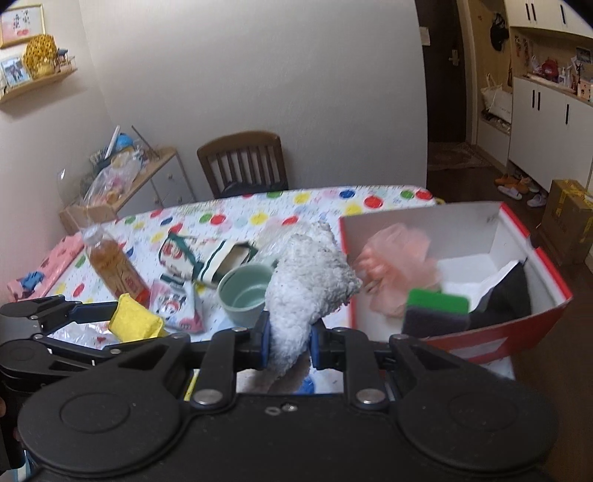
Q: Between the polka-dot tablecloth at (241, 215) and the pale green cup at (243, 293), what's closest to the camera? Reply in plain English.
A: Comparing the polka-dot tablecloth at (241, 215) with the pale green cup at (243, 293), the nearer to the camera is the pale green cup.
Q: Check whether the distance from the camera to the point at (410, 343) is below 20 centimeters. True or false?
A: True
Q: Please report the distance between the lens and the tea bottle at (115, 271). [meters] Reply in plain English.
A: The distance between the lens and the tea bottle at (115, 271) is 0.403 meters.
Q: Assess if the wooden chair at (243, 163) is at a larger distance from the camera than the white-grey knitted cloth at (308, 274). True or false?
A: True
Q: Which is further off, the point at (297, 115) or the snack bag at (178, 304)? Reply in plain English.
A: Of the point at (297, 115) and the snack bag at (178, 304), the one farther from the camera is the point at (297, 115).
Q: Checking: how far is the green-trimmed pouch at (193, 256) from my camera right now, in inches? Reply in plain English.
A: The distance from the camera to the green-trimmed pouch at (193, 256) is 19.4 inches.
